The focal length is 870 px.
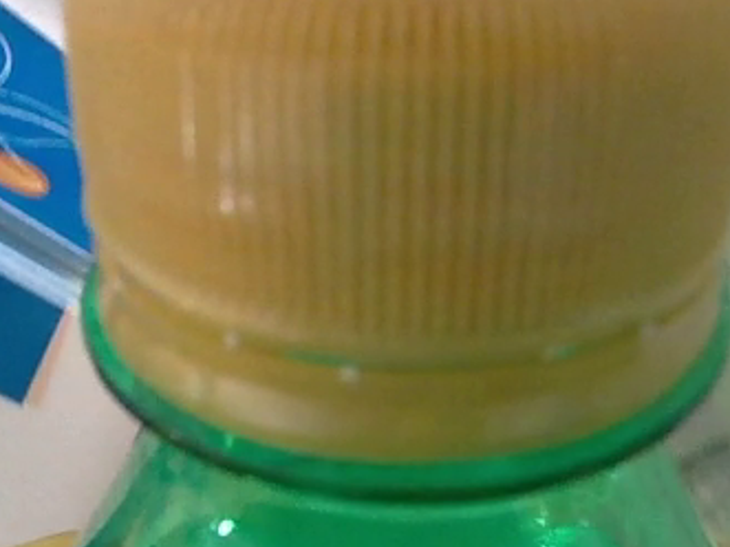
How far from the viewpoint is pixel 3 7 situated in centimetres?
50.8

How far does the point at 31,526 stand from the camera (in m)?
0.78

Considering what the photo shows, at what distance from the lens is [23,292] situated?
79.6 cm

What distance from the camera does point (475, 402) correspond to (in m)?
0.07

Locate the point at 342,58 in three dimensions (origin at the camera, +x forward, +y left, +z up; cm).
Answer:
(6.6, 0.2, 1.6)

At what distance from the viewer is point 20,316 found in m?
0.79

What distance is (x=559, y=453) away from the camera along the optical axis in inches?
2.99

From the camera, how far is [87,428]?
0.83 metres

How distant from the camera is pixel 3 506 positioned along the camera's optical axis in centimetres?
75.8

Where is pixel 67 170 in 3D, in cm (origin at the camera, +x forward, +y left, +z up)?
(66.8, 22.9, 7.9)

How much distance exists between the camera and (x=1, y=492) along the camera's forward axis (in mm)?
760
